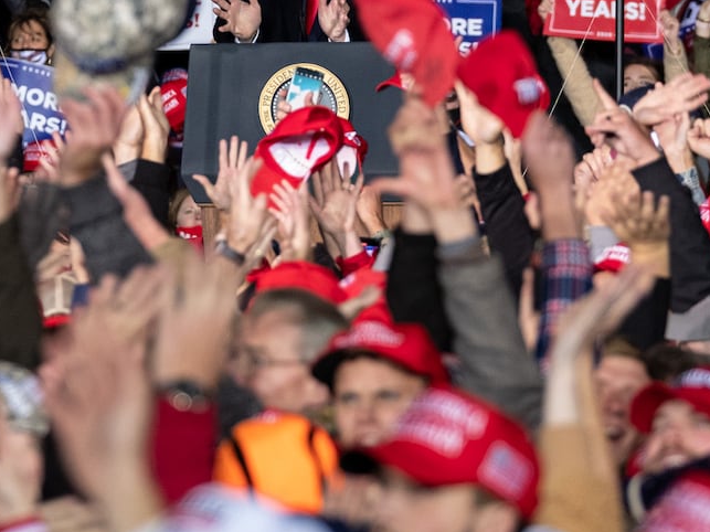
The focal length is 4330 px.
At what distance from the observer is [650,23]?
63.2 feet

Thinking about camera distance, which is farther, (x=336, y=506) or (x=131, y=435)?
(x=336, y=506)

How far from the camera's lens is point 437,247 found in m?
8.99

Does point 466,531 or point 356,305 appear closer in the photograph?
point 466,531

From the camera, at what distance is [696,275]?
11.9 meters

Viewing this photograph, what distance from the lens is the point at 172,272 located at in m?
8.37

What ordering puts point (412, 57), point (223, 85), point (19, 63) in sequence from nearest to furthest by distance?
point (412, 57) < point (223, 85) < point (19, 63)

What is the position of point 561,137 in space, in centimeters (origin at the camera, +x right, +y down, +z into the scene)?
(46, -29, 973)

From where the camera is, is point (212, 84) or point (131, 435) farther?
point (212, 84)

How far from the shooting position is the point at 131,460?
6307mm

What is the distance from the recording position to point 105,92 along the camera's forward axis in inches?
356

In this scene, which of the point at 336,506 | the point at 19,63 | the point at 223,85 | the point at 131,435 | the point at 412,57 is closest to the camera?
the point at 131,435

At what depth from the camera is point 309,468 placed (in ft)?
25.6

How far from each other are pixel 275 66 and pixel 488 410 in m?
8.09

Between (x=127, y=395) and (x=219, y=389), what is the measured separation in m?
2.21

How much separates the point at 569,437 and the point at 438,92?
213 centimetres

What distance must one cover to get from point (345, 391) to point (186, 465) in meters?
1.43

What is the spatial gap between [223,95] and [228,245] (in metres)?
3.62

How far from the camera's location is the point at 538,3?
22471mm

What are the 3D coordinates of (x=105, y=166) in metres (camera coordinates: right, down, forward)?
(-0.56, -0.22, 9.69)

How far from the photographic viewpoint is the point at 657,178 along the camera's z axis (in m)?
11.8

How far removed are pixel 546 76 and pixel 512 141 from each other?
726 centimetres

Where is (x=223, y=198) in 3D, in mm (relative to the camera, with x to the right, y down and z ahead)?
(-397, -205, 13079)
